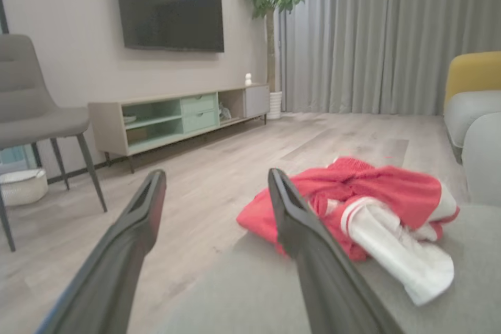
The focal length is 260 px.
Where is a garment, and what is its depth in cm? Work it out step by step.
Pixel: (367, 211)
Opposite edges: (346, 157), (448, 286)
Apparent span = sqrt((448 - 346)^2 + (286 - 157)^2) = 164 px
Real span: about 18.3 cm
Distance = focal length * real span / apparent span = 260 * 18.3 / 164 = 29.0 cm
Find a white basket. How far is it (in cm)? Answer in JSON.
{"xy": [21, 186], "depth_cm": 139.7}
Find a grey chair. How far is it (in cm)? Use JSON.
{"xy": [6, 103], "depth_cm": 119.7}
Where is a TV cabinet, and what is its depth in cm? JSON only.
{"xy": [179, 117], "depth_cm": 205.5}
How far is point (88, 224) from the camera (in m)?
1.165
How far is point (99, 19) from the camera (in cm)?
181.8
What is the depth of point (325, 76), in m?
3.561
